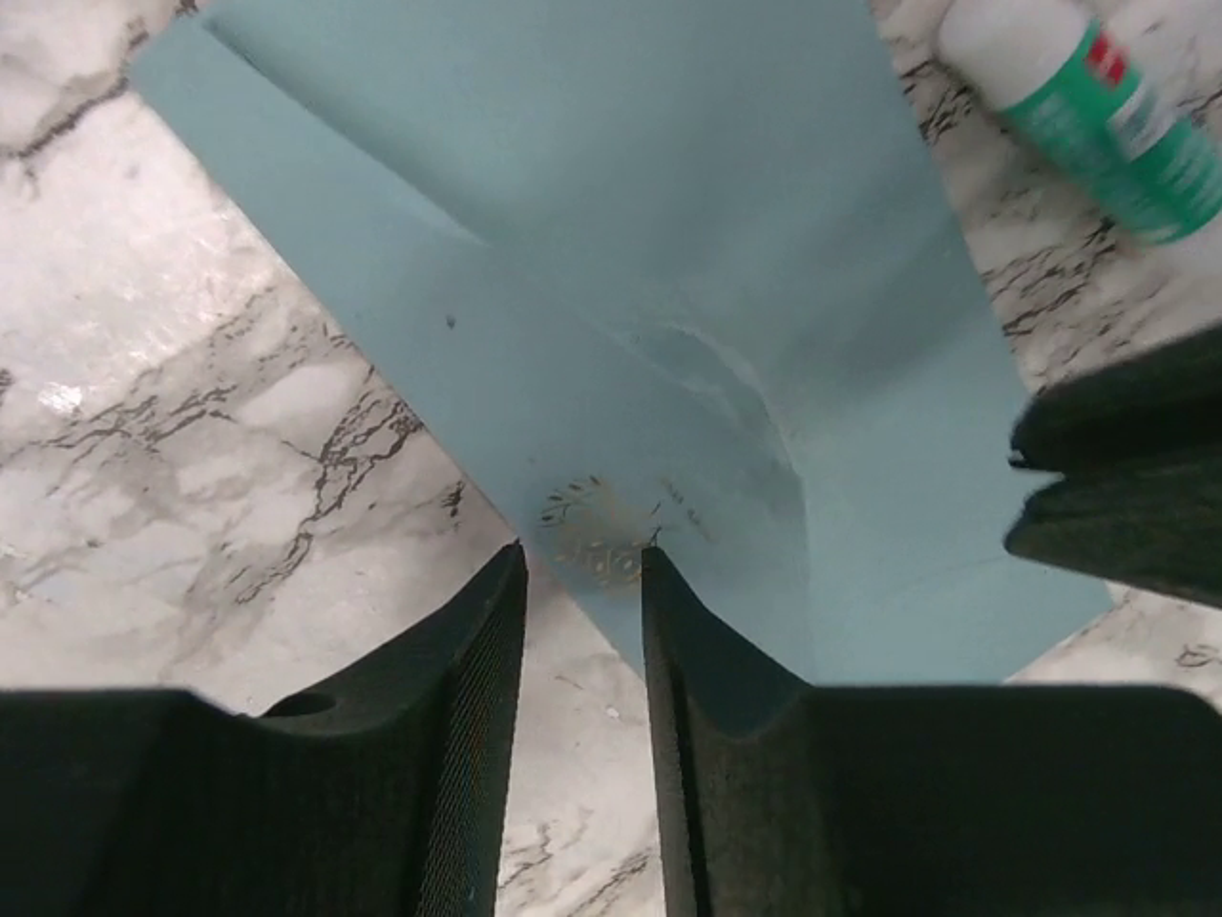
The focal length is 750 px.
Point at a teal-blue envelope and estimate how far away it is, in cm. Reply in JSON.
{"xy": [642, 243], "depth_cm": 14.1}
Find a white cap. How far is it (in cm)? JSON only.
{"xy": [1007, 46], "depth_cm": 13.4}
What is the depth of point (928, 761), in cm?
3.1
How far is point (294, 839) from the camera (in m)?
0.049
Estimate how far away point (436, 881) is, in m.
0.072
